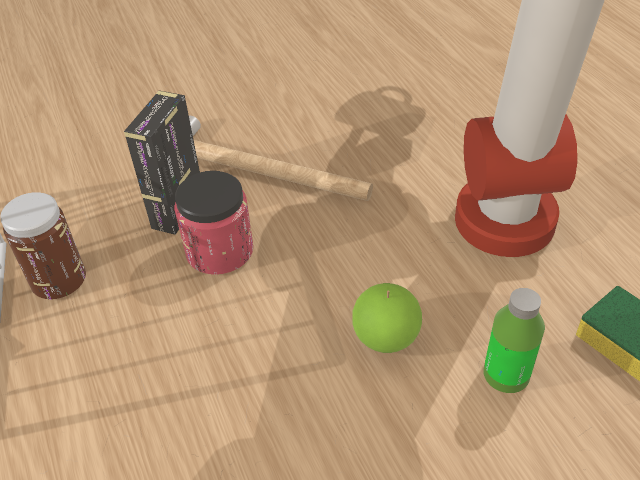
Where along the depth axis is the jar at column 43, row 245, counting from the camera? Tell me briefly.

861 mm.

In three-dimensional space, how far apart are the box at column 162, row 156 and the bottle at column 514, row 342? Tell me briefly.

Estimated: 471 mm.

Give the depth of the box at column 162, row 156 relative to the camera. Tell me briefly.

Maybe 919 mm.

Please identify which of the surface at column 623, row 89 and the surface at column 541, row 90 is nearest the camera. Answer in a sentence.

Pretty sure it's the surface at column 541, row 90.

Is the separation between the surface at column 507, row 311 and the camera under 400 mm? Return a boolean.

False

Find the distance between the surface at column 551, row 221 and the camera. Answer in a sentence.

I'd say 946 mm.

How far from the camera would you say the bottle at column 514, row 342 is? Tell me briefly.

752 mm, roughly.

